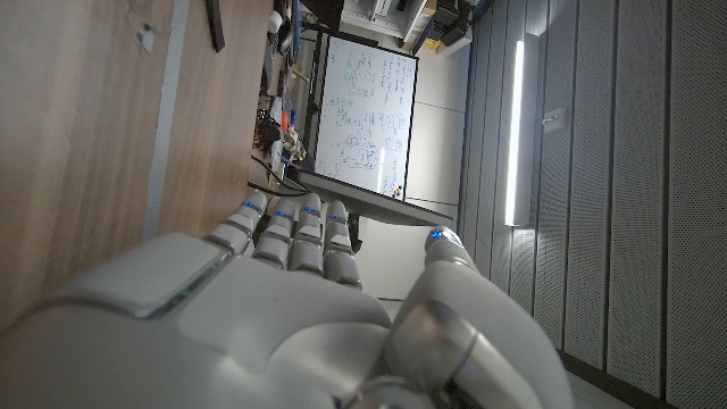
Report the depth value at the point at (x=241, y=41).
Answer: 0.35m
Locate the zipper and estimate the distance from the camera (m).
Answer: I can't find the zipper in this picture.
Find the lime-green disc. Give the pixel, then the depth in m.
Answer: I can't see the lime-green disc here.
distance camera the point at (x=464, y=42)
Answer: 2.26m
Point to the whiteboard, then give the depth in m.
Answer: (x=364, y=114), 2.05m
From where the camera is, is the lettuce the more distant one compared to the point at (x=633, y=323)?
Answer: I don't see the lettuce anywhere in the frame.
